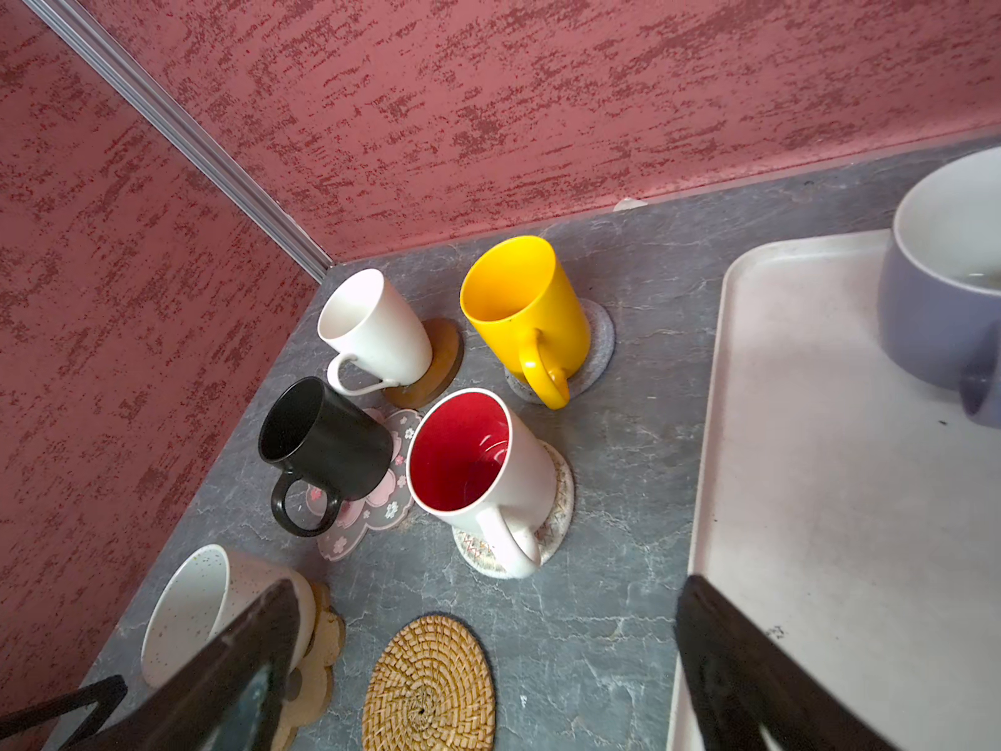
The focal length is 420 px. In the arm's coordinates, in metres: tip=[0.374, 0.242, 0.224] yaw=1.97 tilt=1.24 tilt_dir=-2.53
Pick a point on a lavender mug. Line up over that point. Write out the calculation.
Lavender mug: pixel (960, 311)
Where the gripper would land: (671, 693)
Gap right in the image ≈ 0.176 m
Gap up in the image ≈ 0.116 m
Image right, in the arm's axes = (cos(yaw), sin(yaw)) = (cos(1.97), sin(1.97)) = (-0.389, 0.921)
Image up, in the arm's axes = (-sin(yaw), cos(yaw)) = (-0.921, -0.389)
Move = gap right · image right + gap up · image up = 0.176 · (-0.389, 0.921) + 0.116 · (-0.921, -0.389) = (-0.175, 0.117) m
Target = tip + move = (0.374, 0.242) + (-0.175, 0.117) = (0.199, 0.359) m
Distance to move = √((-0.175)² + 0.117²) = 0.211 m
Already lined up (within 0.02 m)? 0.211 ≥ 0.02, so no
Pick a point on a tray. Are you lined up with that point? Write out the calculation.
Tray: pixel (831, 520)
Where the gripper would land: (671, 693)
Gap right in the image ≈ 0.106 m
Gap up in the image ≈ 0.067 m
Image right, in the arm's axes = (cos(yaw), sin(yaw)) = (cos(1.97), sin(1.97)) = (-0.389, 0.921)
Image up, in the arm's axes = (-sin(yaw), cos(yaw)) = (-0.921, -0.389)
Move = gap right · image right + gap up · image up = 0.106 · (-0.389, 0.921) + 0.067 · (-0.921, -0.389) = (-0.103, 0.072) m
Target = tip + move = (0.374, 0.242) + (-0.103, 0.072) = (0.271, 0.314) m
Distance to move = √((-0.103)² + 0.072²) = 0.126 m
Lined up (within 0.02 m)? 0.126 ≥ 0.02, so no
